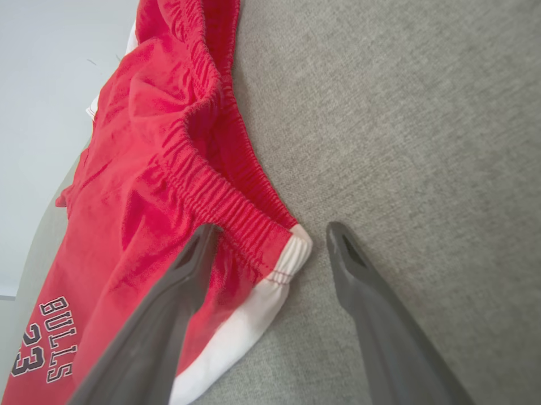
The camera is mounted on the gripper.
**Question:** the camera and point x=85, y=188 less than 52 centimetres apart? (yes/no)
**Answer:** yes

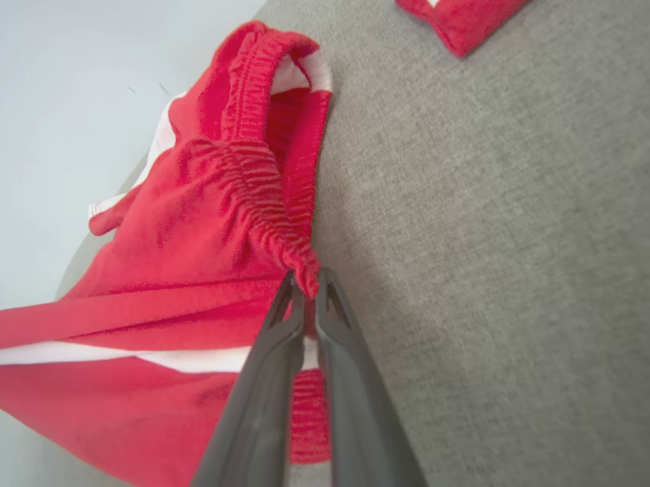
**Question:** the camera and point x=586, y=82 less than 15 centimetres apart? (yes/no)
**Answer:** yes

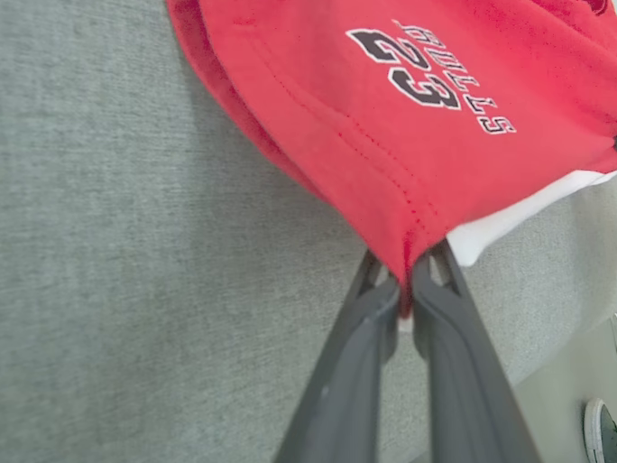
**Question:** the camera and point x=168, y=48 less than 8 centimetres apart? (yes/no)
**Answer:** no

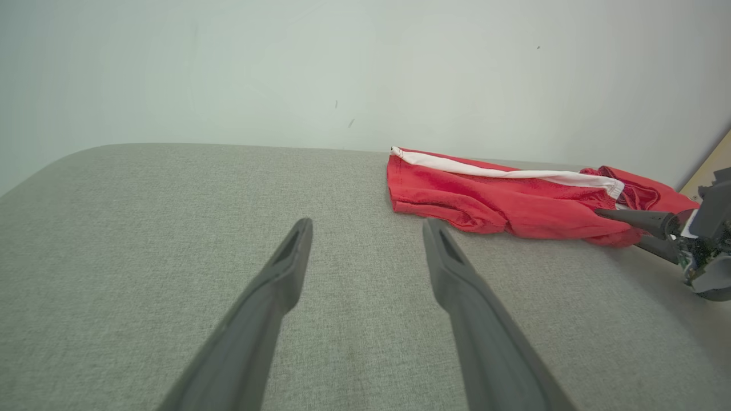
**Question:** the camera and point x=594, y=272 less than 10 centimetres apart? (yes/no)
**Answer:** no

